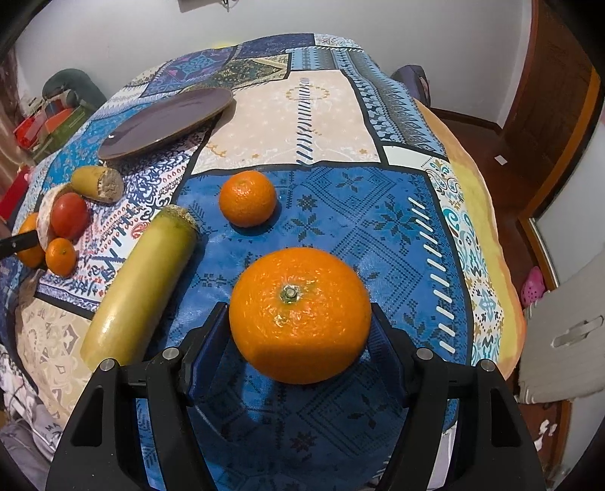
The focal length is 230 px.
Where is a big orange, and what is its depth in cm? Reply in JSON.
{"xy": [300, 315], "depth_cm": 8.1}
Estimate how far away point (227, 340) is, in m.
0.095
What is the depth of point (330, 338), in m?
0.079
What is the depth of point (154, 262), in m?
0.114
